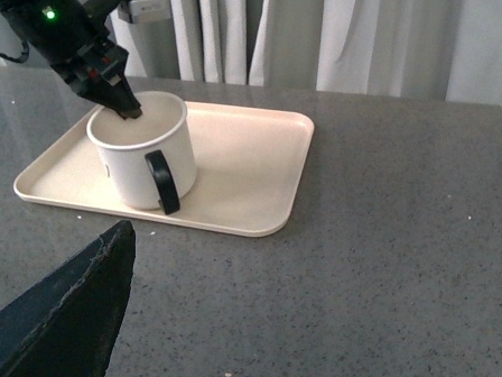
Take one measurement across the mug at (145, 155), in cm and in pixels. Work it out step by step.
True span ≈ 8.4 cm
Opposite edges: (106, 171), (189, 139)
Apparent span = √((189 - 106)² + (171 - 139)²) = 89 px
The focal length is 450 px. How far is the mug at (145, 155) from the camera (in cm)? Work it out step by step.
Distance = focal length × true span / apparent span = 450 × 8.4 / 89 = 42.5 cm
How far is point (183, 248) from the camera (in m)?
0.414
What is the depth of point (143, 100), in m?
0.461
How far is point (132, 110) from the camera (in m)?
0.441
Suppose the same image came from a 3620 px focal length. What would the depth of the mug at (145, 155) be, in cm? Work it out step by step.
Distance = focal length × true span / apparent span = 3620 × 8.4 / 89 = 341.7 cm
